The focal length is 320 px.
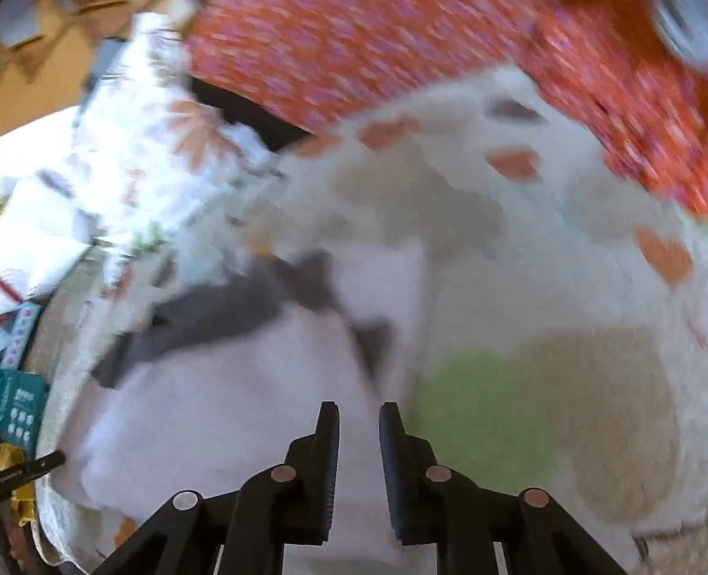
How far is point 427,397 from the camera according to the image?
0.191 meters

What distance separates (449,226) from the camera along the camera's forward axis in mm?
274

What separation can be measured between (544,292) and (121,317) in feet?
1.952

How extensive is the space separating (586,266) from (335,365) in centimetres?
20.6

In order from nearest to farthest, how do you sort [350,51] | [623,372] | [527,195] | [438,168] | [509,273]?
1. [623,372]
2. [509,273]
3. [527,195]
4. [438,168]
5. [350,51]

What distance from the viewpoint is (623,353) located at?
0.494 feet

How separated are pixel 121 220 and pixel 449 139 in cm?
58.7

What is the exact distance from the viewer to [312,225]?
34.2 centimetres

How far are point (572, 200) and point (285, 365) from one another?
0.941 feet

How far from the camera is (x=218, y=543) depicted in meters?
0.055

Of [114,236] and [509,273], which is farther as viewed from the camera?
[114,236]

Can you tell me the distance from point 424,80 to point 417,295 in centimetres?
43.2

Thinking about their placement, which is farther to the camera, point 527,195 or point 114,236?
point 114,236

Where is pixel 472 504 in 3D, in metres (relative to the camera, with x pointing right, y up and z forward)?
(0.029, -0.050, 0.059)

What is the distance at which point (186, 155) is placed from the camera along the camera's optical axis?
0.448 m

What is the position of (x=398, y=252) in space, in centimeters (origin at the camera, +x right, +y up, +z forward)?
(3.9, 3.1, 27.8)

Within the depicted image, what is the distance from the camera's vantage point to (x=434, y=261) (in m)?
0.259

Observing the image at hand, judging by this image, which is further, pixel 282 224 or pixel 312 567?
pixel 282 224

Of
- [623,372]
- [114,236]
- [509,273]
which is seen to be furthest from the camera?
[114,236]

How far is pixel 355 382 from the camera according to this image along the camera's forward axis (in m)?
0.209

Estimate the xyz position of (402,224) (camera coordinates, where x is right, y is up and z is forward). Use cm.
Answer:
(4.5, 6.0, 29.6)

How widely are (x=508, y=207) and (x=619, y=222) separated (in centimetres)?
10.7

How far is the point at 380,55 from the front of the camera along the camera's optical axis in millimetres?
428
